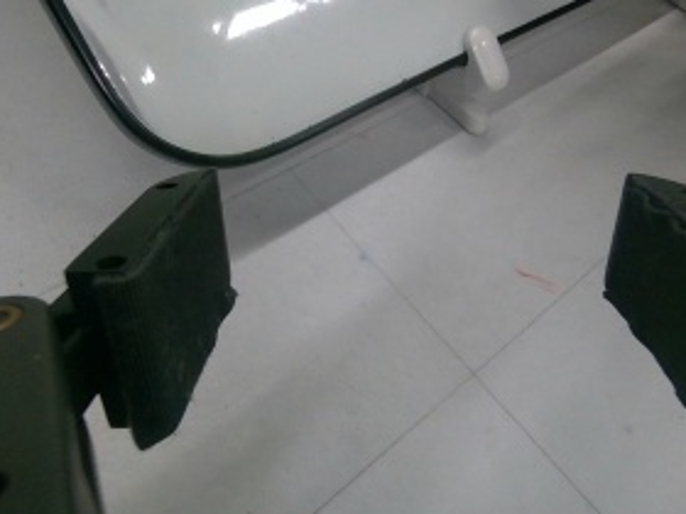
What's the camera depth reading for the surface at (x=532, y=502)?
13.6 cm.
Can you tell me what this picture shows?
Two dark gripper fingers are held above a pale, lined surface, with a glossy white, dark-rimmed object and a small white clip-like piece at the top.
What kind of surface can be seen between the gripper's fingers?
A pale surface with thin crossing lines
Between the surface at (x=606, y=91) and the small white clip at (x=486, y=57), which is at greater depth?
The surface at (x=606, y=91).
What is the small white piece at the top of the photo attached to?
The dark rim of the shiny white object
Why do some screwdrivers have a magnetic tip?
A magnetic tip holds steel screws in place so they are easier to position and less likely to drop.
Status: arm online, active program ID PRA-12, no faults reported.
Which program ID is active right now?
PRA-12
